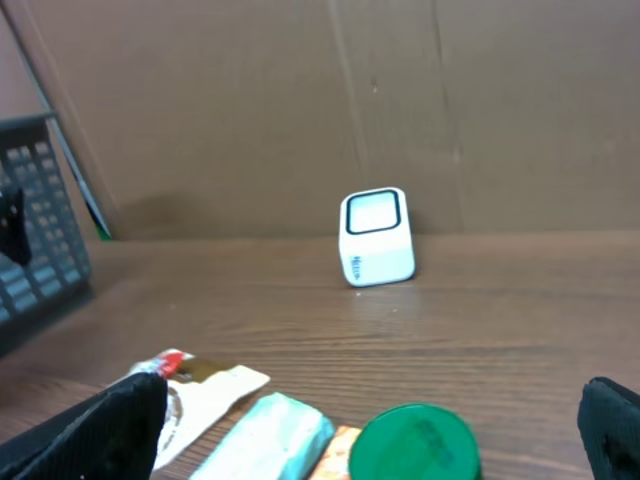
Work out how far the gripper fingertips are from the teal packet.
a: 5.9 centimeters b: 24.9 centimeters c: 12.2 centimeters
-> b: 24.9 centimeters
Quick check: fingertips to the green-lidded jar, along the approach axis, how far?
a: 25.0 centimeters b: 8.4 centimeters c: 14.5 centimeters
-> b: 8.4 centimeters
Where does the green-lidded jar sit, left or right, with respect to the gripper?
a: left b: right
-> b: right
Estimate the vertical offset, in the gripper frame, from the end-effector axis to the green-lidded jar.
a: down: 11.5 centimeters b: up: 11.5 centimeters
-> a: down: 11.5 centimeters
